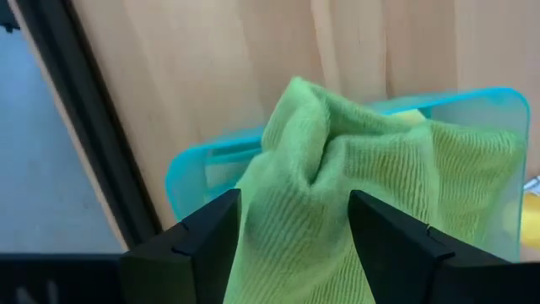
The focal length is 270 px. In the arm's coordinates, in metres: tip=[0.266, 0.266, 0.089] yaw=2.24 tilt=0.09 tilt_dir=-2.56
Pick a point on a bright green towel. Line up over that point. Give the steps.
Bright green towel: at (337, 194)
Where the gripper would land: (297, 202)
Error right in the image ≈ 0.015 m
Error up in the image ≈ 0.005 m
Image right, in the arm's axes = (cos(yaw), sin(yaw)) = (cos(2.24), sin(2.24)) = (-0.620, 0.784)
Image up, in the arm's axes = (-sin(yaw), cos(yaw)) = (-0.784, -0.620)
Move = error right × image right + error up × image up = 0.015 × (-0.620, 0.784) + 0.005 × (-0.784, -0.620) = (-0.013, 0.009) m
New position = tip + move = (0.266, 0.266) + (-0.013, 0.009) = (0.253, 0.275) m
Length of the move = √((-0.013)² + 0.009²) = 0.016 m
Lined up to begin with (within 0.02 m)? 0.016 < 0.02, so yes
